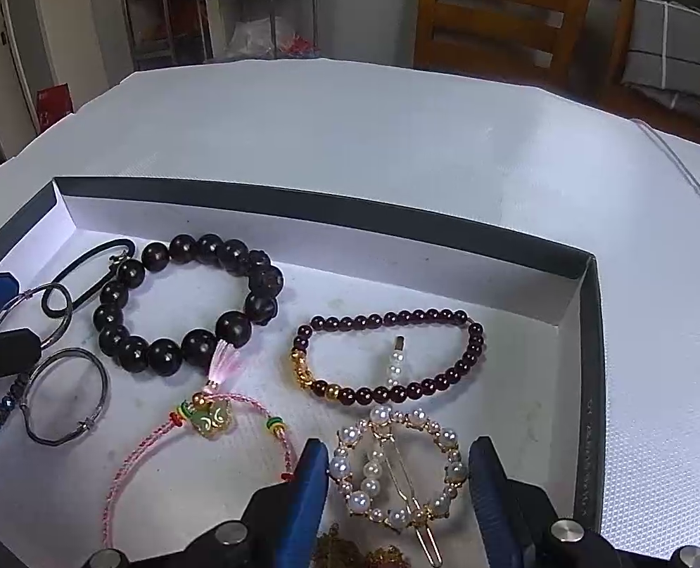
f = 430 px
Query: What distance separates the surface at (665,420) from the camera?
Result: Approx. 13.4 centimeters.
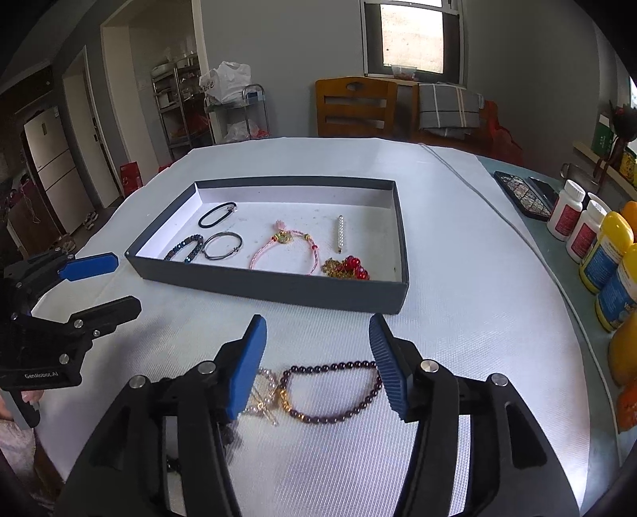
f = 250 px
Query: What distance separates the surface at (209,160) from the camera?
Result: Approx. 53.0 centimeters.
